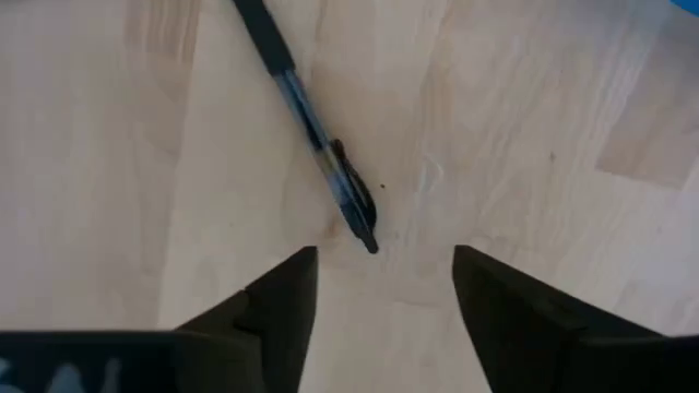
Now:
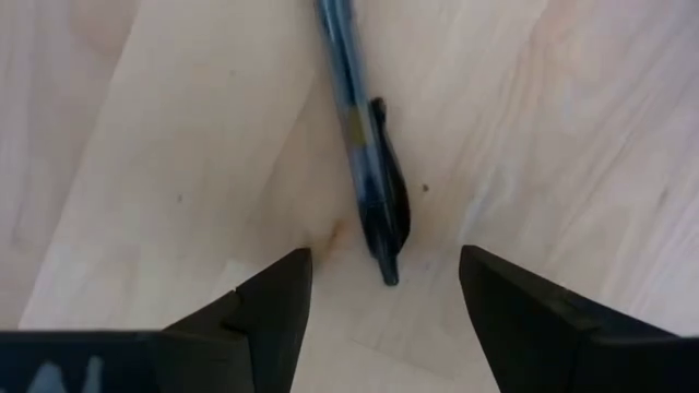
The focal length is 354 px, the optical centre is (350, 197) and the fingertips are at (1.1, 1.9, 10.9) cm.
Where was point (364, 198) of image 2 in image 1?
[343, 201]
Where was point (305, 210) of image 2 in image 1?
[308, 215]
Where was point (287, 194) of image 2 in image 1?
[295, 207]
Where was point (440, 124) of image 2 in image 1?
[382, 143]
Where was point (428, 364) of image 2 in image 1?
[413, 299]
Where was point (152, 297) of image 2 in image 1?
[229, 286]
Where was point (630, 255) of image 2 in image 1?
[541, 199]
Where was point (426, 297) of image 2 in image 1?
[402, 257]
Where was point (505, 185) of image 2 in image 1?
[436, 171]
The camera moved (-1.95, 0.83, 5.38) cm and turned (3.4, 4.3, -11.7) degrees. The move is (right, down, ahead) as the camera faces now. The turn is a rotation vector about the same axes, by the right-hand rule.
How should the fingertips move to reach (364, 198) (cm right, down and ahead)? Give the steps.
Same point in image 1: (343, 201)
Lens distortion: small
Corrected for the turn = (343, 201) rotated by (-3.4, -4.3, 11.7) degrees = (314, 218)
Disparity in x = 314 - 364 = -50 px
Pixels from centre = 314 - 350 = -36 px
Depth = (focal length * move right - pixels from centre * move ahead) / disparity = (354 * (-1.95) - (-36) * 5.38) / (-50) = (-690.3 - (-193.68)) / (-50) = -496.62 / (-50) = 9.9 cm
Right of the camera = (x - centre x) * depth / focal length = (364 - 350) * 9.9 / 354 = 0.4 cm
Down from the camera = (y - centre y) * depth / focal length = (198 - 197) * 9.9 / 354 = 0.0 cm
Offset = (right, down, depth) - fingertips = (0.4, 0.0, 9.9) - (1.1, 1.9, 10.9) = (-0.7, -1.9, -1.0) cm
Is that point where the fingertips would close? no
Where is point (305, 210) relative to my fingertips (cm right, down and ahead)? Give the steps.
Same point in image 1: (308, 215)
Lens distortion: small
Corrected for the turn = (308, 215) rotated by (-3.4, -4.3, 11.7) degrees = (276, 225)
Disparity in x = 276 - 305 = -29 px
Pixels from centre = 276 - 350 = -74 px
Depth = (focal length * move right - pixels from centre * move ahead) / disparity = (354 * (-1.95) - (-74) * 5.38) / (-29) = (-690.3 - (-398.12)) / (-29) = -292.18 / (-29) = 10.1 cm
Right of the camera = (x - centre x) * depth / focal length = (305 - 350) * 10.1 / 354 = -1.3 cm
Down from the camera = (y - centre y) * depth / focal length = (210 - 197) * 10.1 / 354 = 0.4 cm
Offset = (right, down, depth) - fingertips = (-1.3, 0.4, 10.1) - (1.1, 1.9, 10.9) = (-2.4, -1.5, -0.8) cm
Is that point where the fingertips would close? maybe
